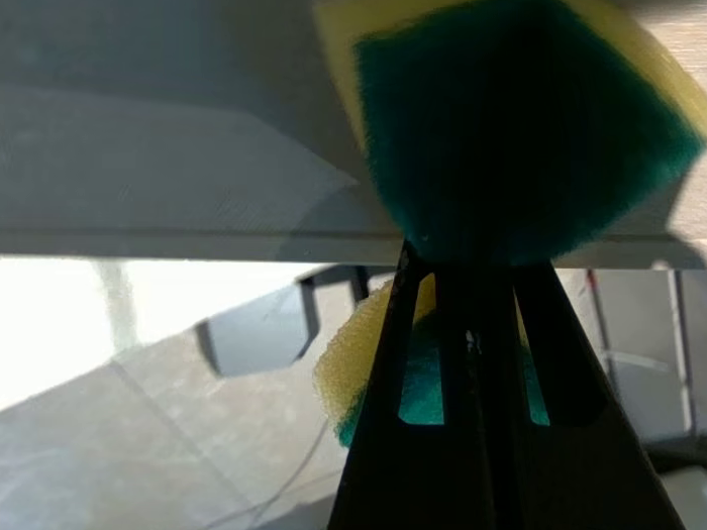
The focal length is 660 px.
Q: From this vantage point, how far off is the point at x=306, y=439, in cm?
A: 157.0 cm
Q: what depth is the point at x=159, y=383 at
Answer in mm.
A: 1420 mm
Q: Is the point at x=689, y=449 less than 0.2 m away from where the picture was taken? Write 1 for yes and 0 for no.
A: 0
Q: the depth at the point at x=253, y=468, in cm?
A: 159.2 cm
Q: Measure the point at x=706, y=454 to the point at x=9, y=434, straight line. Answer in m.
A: 1.417 m
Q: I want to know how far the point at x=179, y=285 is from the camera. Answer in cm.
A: 25.8 cm
